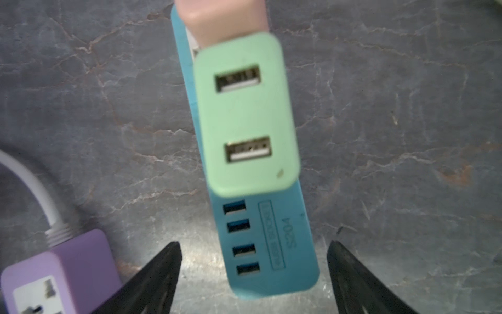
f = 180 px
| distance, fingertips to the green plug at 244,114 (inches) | 3 |
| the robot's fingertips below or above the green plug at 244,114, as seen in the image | below |
